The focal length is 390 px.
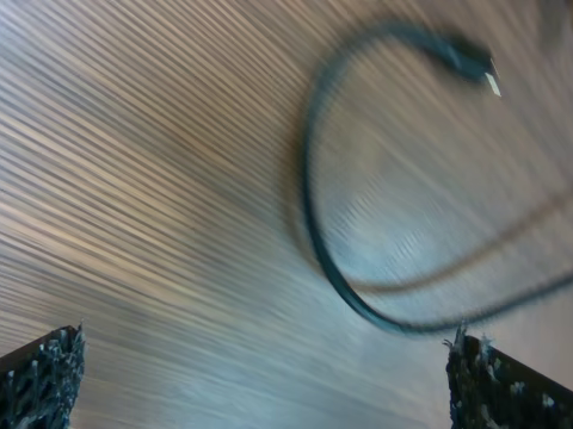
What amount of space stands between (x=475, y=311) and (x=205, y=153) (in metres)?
0.171

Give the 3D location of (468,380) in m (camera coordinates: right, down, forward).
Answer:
(0.042, 0.038, 0.089)

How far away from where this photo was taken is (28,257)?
0.389 ft

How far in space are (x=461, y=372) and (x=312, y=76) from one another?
0.328ft

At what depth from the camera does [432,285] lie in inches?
7.59

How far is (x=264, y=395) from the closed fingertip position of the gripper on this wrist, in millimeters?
95

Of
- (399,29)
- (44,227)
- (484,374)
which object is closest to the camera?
(484,374)

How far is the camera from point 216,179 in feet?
0.437

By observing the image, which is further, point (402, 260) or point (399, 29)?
point (402, 260)

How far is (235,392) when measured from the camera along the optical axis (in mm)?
169

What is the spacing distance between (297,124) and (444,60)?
0.064 meters

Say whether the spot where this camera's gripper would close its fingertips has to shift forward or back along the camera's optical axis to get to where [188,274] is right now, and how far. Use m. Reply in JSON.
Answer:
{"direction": "forward", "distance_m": 0.046}

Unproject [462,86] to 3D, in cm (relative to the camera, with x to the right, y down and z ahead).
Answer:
(7.1, -5.2, 15.9)

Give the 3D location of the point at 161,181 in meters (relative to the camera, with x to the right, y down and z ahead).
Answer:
(-0.041, -0.011, 0.126)

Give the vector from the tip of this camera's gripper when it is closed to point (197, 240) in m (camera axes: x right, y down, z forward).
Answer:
(-0.027, -0.025, 0.043)

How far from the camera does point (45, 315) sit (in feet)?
0.416

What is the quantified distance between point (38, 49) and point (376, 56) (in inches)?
4.23

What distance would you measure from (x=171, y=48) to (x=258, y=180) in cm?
5.1

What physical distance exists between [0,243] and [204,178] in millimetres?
66

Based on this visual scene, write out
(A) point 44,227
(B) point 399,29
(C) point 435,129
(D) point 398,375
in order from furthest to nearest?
(D) point 398,375
(C) point 435,129
(B) point 399,29
(A) point 44,227

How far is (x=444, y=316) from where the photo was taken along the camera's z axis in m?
0.205

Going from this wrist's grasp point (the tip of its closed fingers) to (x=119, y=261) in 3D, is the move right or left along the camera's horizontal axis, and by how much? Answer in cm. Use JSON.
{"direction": "left", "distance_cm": 5.2}

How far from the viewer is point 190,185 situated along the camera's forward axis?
0.428 ft

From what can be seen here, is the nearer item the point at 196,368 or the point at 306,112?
the point at 306,112

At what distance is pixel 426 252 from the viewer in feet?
0.602

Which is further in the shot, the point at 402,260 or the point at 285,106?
the point at 402,260

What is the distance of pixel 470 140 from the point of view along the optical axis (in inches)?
6.69
